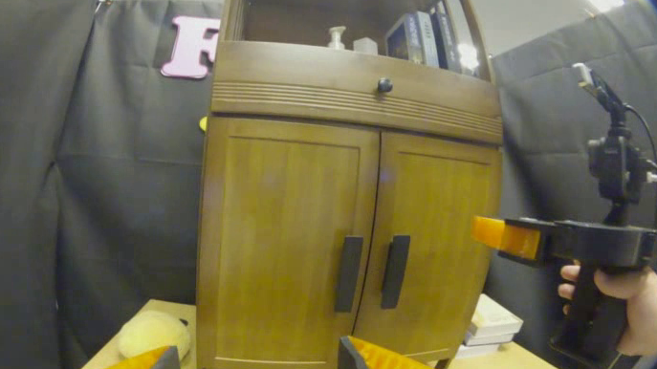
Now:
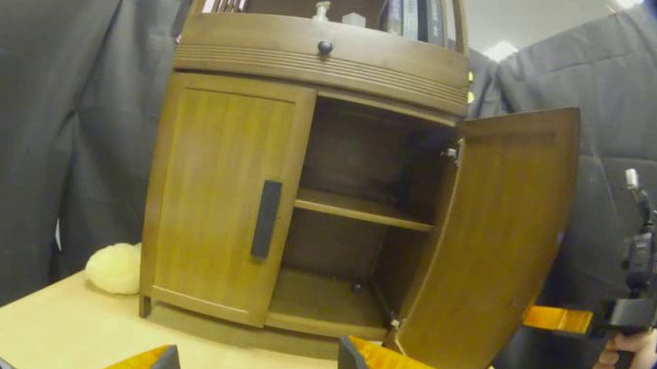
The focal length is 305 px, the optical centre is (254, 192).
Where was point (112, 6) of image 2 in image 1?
[83, 33]
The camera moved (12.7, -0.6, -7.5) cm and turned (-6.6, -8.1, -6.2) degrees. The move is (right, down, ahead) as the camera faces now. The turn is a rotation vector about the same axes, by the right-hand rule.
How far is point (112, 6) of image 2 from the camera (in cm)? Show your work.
In image 1: (83, 33)
Lens distortion: too large to triangulate
Depth ≈ 100.5 cm
